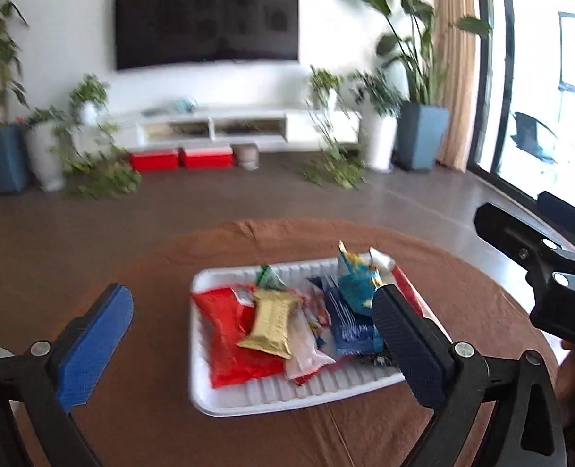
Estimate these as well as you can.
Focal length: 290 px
Are the camera and the red bag at (228,326) less than 20 centimeters apart? Write 1 for yes and 0 for no.
0
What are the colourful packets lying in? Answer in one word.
Tray
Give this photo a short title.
Snack packets on a brown table
How far is the dark blue packet at (343,321) from where the picture was taken, in centimetres? Use a full sentence.
The camera sees the dark blue packet at (343,321) at a depth of 26.3 centimeters.
From the camera, how far is the gold packet at (272,321), in centimetres? Use a full sentence.
From where the picture was taken, the gold packet at (272,321) is about 25.2 centimeters away.
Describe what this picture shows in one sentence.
A white tray of colourful packets sits on a brown table between black and blue gripper fingers, with plants, a low white cabinet and a dark wall screen in the blurred background.
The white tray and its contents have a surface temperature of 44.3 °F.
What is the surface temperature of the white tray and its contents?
44.3 °F
Of the brown cloth at (166,278) and the spot at pixel (280,243), which is a longer way from the camera? Use a full sentence.
Of the brown cloth at (166,278) and the spot at pixel (280,243), the more distant from the viewpoint is the spot at pixel (280,243).
